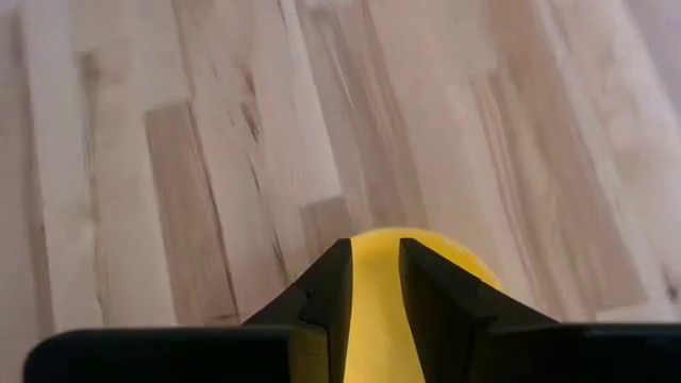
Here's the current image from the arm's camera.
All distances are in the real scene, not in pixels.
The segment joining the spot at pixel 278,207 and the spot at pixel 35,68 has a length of twenty-four centimetres.
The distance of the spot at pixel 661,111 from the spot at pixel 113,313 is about thirty-nine centimetres.
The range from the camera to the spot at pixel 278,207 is twenty-four centimetres.
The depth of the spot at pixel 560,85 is twenty-three centimetres.
